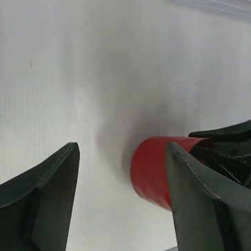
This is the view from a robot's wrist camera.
Prompt: Does reaching the mug located at (x=152, y=169) mean moving the hand left or right? Tell me briefly.
Response: That's right.

Prompt: How far away along the pointing direction is the mug located at (x=152, y=169) from the gripper fingertips, in cm? Round it. Tell me briefly.
Response: Close to 7 centimetres.

